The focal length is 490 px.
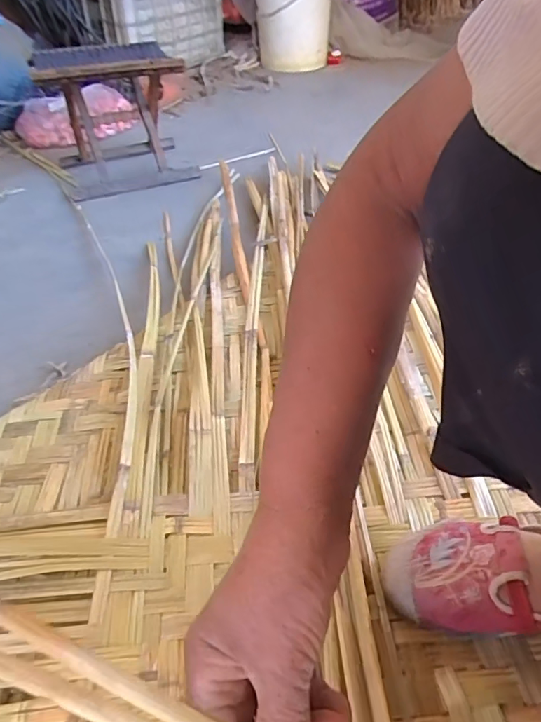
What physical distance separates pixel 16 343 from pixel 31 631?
1.970 ft

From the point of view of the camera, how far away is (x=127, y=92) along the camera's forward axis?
1.52 meters

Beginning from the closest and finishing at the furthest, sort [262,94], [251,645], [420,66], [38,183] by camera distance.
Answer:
[251,645], [38,183], [262,94], [420,66]

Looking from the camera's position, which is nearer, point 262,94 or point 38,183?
point 38,183

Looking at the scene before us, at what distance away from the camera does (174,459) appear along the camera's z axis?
53.8cm

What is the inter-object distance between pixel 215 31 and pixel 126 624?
1967mm

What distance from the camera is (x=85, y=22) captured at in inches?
57.31

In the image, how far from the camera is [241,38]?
1.86 metres

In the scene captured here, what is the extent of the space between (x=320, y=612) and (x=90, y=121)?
44.46 inches

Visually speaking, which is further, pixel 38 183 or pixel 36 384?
pixel 38 183

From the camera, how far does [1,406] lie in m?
0.63

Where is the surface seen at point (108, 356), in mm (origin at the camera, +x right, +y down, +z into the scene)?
(-226, -6, 682)

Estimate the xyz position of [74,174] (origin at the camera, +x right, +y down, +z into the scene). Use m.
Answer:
(-0.457, -0.436, 1.140)

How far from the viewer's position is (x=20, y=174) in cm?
116.4

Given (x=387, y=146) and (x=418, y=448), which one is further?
(x=418, y=448)

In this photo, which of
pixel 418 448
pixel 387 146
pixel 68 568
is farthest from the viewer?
pixel 418 448

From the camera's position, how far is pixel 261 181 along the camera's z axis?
3.661 feet

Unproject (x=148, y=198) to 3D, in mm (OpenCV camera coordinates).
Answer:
(-271, -360, 1083)

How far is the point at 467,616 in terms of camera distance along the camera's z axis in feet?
1.27

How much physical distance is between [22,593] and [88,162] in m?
1.02

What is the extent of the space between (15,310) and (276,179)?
0.59 metres

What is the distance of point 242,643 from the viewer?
21.6 centimetres

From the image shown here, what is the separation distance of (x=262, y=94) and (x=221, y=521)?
4.965 feet
